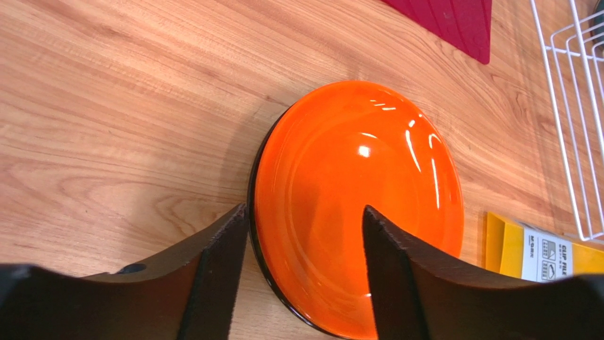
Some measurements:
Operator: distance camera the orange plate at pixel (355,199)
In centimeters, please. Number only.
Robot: 19.6
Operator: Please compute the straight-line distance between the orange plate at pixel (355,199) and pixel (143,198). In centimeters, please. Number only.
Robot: 12.2
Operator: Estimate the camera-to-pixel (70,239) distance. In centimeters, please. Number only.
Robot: 14.4
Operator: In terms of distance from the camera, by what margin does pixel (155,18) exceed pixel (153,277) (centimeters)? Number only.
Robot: 11.3
